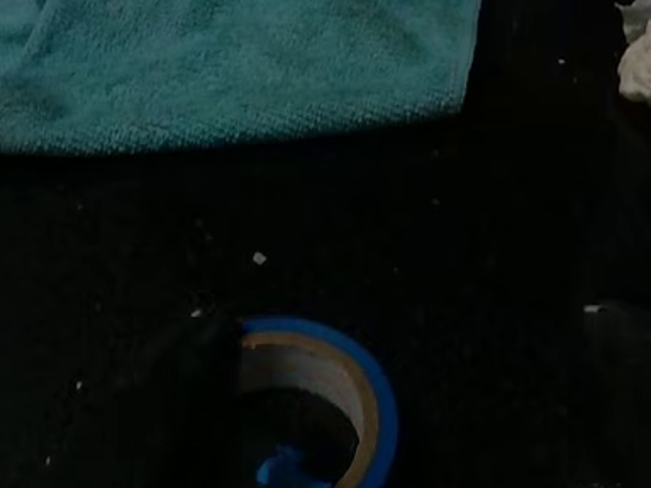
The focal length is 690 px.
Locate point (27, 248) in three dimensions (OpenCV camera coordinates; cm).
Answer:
(-8.6, 0.1, 20.4)

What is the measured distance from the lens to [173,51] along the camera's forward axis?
0.249 metres

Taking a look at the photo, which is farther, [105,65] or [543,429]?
[105,65]

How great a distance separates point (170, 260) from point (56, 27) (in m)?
0.116

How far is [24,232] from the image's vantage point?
0.683 feet

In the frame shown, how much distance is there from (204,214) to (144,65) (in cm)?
7.1

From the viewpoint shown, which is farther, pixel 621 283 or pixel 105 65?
pixel 105 65

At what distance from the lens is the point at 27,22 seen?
0.861 ft

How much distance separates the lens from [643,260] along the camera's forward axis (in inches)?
7.30

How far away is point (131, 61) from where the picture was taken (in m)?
0.247

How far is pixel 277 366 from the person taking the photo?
157 millimetres

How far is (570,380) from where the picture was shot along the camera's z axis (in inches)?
6.26

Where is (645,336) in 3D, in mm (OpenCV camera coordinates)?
(44, 13, 92)

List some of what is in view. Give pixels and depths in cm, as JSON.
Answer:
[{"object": "teal towel", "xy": [183, 17], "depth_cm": 26.1}]

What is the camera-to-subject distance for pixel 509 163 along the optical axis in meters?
0.217

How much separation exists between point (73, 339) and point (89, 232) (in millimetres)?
40

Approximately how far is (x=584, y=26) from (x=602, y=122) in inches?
2.78
